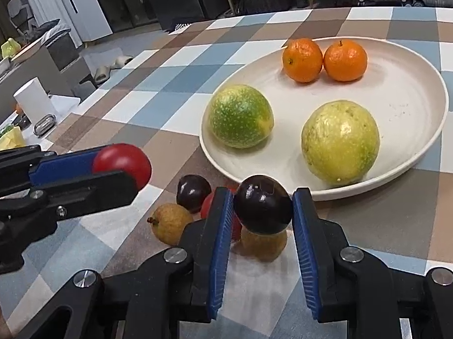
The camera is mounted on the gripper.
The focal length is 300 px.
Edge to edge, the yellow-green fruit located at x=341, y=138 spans 5.2 cm.
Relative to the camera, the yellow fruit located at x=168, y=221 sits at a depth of 19.2 cm.
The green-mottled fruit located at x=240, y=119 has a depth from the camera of 23.8 cm.
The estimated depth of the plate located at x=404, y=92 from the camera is 26.3 cm.
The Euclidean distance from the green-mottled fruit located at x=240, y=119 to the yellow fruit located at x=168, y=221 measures 9.6 cm.
